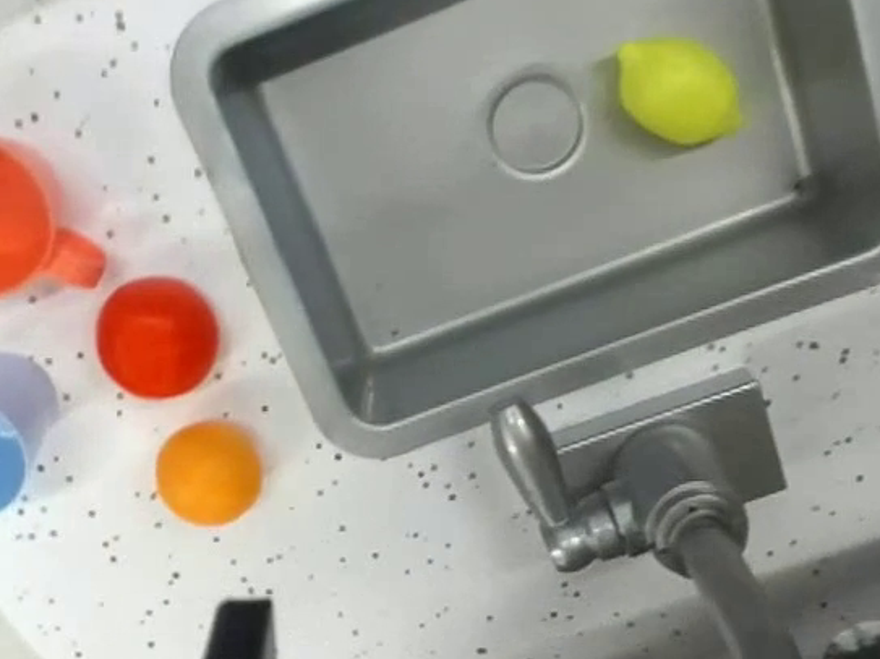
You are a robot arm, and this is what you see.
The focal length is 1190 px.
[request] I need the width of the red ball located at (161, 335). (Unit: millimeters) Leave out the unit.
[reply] 44
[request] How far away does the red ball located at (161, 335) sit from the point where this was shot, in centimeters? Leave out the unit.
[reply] 43.3
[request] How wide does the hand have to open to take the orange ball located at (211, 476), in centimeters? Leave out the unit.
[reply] 4.1
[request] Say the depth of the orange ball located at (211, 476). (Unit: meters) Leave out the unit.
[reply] 0.458
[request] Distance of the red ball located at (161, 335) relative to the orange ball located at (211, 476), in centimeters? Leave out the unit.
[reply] 5.9
